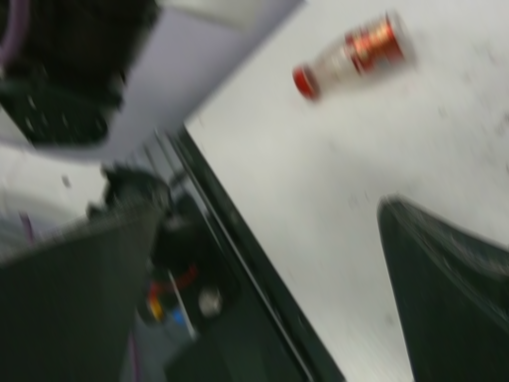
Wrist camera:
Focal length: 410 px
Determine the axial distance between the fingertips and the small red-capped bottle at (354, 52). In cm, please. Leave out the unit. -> 31.7
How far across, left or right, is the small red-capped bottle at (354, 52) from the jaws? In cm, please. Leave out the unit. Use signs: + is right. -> 9.7
